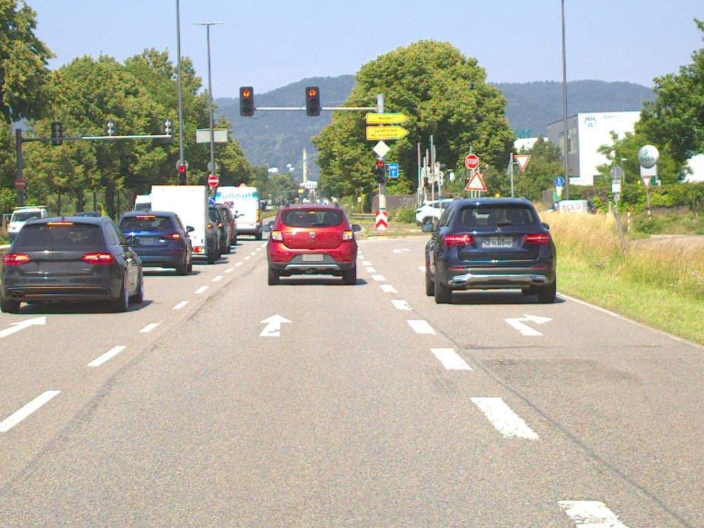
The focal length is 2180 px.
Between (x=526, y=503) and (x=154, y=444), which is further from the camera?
(x=154, y=444)

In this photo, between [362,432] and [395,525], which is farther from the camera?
[362,432]

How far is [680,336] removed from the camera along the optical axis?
81.9 feet

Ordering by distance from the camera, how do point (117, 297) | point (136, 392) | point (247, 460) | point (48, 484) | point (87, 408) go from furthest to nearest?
point (117, 297) → point (136, 392) → point (87, 408) → point (247, 460) → point (48, 484)

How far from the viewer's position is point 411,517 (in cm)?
1054

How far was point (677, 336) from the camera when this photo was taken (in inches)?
977

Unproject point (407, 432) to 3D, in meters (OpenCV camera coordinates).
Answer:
(0.37, 1.11, 14.48)

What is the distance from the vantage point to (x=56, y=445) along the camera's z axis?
545 inches

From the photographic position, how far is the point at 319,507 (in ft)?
35.5

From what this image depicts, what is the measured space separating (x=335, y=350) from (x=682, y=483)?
10.9 metres

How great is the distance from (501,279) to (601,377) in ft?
43.8

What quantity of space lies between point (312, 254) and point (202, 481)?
95.2ft

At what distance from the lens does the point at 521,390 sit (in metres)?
17.8

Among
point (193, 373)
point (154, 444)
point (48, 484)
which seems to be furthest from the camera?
point (193, 373)

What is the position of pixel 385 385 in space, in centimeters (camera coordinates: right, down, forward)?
(28, 101, 1829)

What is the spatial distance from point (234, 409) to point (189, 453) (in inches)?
112

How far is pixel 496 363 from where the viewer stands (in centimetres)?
2078

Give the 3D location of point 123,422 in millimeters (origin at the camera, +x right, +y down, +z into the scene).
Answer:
(-1590, 1095, 15158)

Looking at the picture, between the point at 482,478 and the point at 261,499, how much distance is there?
1.45m

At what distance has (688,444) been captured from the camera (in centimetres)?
1394

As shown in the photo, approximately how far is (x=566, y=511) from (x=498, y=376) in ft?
28.5

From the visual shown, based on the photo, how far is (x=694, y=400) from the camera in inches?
669

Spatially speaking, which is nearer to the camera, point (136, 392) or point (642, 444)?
point (642, 444)
